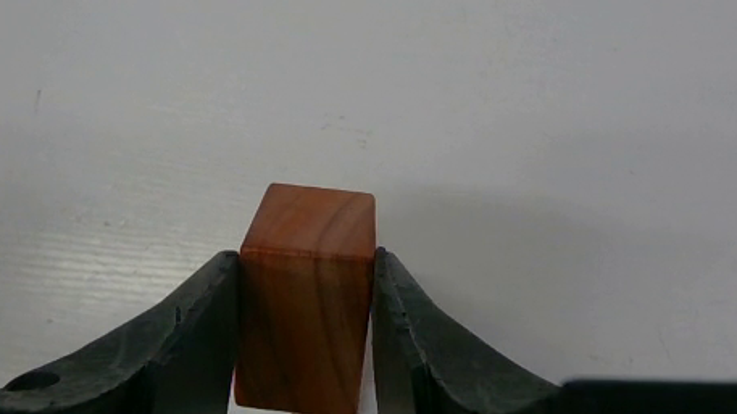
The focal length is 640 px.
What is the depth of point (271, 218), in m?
0.15
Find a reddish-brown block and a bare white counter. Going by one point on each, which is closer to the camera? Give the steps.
Reddish-brown block: pixel (307, 306), depth: about 14.4 cm
Bare white counter: pixel (573, 16), depth: about 35.3 cm
Comparison: 14.4 < 35.3
Answer: reddish-brown block
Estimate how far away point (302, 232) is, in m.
0.15
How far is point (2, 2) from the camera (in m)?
0.37
